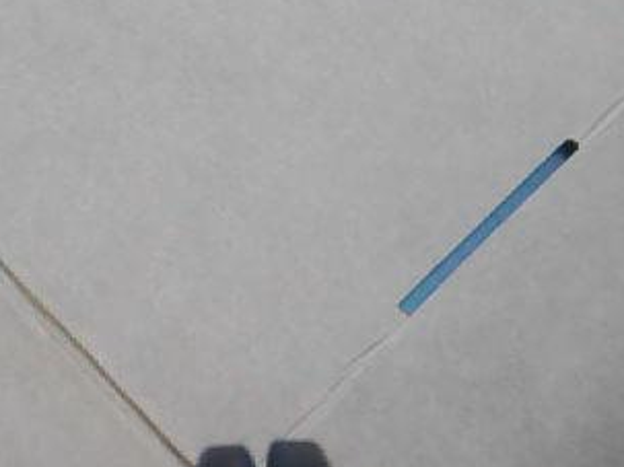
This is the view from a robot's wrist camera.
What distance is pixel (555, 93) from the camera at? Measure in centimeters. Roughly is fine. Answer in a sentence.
From the viewpoint of this photo, pixel (555, 93) is 24 cm away.
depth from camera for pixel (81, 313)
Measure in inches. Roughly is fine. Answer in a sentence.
From the viewpoint of this photo, pixel (81, 313) is 8 in away.
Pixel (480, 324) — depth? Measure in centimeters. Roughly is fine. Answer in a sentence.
Measured from the camera, pixel (480, 324) is 23 cm away.
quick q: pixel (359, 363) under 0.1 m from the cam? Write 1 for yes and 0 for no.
0
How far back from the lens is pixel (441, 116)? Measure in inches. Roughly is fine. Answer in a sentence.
Pixel (441, 116) appears at a camera distance of 9 in.
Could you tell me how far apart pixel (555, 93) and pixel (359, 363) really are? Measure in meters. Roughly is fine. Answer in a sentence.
Taking depth into account, pixel (555, 93) and pixel (359, 363) are 0.08 m apart.
